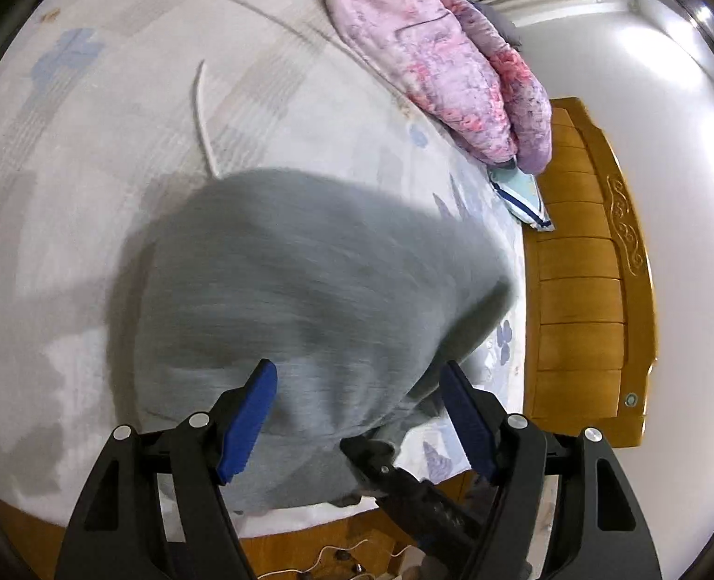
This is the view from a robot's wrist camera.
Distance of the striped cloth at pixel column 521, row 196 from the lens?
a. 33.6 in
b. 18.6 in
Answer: a. 33.6 in
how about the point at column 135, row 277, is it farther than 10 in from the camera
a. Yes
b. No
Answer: b. No
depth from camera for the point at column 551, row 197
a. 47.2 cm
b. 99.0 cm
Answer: b. 99.0 cm
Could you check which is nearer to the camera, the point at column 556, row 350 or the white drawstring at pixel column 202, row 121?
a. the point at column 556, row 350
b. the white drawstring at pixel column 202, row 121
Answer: b. the white drawstring at pixel column 202, row 121
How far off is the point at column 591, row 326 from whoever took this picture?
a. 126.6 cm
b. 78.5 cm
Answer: b. 78.5 cm
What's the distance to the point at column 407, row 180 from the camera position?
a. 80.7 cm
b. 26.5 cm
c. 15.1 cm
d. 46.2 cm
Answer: d. 46.2 cm
